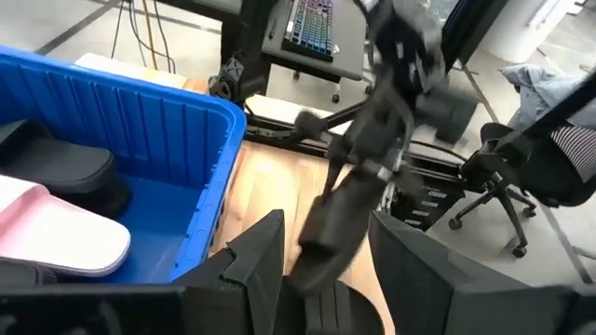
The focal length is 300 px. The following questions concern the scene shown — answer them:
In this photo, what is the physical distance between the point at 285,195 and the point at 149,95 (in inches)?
11.87

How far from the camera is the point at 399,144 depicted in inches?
13.43

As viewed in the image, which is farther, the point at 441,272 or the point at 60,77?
the point at 60,77

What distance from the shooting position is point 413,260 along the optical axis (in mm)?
73

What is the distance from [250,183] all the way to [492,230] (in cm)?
183.7

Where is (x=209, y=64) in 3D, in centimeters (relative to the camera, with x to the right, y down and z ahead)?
(-70.7, -82.7, 234.8)

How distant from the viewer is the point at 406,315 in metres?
0.08

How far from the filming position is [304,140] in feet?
2.29

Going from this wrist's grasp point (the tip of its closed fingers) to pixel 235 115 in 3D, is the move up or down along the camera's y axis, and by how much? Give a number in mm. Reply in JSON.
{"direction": "up", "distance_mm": 96}

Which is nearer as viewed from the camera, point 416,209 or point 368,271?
point 368,271

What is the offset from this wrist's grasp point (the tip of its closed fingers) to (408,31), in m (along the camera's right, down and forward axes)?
(0.109, -0.173, 0.222)

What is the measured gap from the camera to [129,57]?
7.291 ft

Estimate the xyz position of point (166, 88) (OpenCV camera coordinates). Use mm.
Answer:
(-191, -116, 427)

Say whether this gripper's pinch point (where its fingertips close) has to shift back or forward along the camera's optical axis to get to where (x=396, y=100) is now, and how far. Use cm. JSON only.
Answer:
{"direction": "forward", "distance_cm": 23.5}

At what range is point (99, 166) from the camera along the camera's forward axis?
425 mm

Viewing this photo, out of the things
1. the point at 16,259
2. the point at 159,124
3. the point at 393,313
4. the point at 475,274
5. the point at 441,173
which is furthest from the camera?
the point at 441,173

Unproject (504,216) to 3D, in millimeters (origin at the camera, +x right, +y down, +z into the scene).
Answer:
(1338, 302, 1964)

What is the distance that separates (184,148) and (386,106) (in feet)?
1.05

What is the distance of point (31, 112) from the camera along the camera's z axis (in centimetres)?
45.8

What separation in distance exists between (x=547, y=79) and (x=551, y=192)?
26.31 inches

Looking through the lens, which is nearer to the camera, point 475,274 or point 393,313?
point 475,274

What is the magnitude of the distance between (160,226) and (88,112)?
0.21m

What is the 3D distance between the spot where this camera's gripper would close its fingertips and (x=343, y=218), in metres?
0.21

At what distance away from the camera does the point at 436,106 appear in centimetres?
34.9

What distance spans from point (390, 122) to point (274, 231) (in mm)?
285

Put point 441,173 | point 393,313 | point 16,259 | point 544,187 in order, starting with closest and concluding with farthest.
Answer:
point 393,313, point 16,259, point 441,173, point 544,187

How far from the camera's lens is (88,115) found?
1.491 feet
